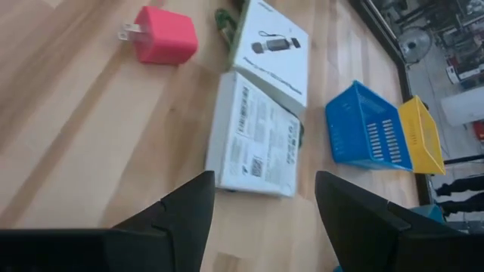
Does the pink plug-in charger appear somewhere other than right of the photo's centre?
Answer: yes
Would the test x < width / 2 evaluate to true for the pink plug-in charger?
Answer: yes
